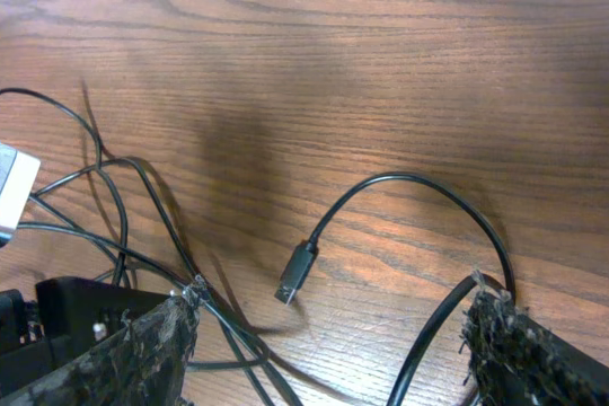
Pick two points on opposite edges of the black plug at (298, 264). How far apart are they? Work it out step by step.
Physical span: about 4.3 cm
Edges: (281, 300), (310, 243)
Span in pixels = sqrt((310 - 281)^2 + (300 - 243)^2) = 64 px
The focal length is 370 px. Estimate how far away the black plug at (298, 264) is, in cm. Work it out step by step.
Distance = focal length * physical span / span in pixels = 370 * 4.3 / 64 = 24.9 cm
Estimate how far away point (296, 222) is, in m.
0.26
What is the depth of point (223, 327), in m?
0.26
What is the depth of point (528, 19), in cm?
24.1
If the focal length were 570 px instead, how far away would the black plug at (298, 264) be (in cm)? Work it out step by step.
Distance = focal length * physical span / span in pixels = 570 * 4.3 / 64 = 38.3 cm
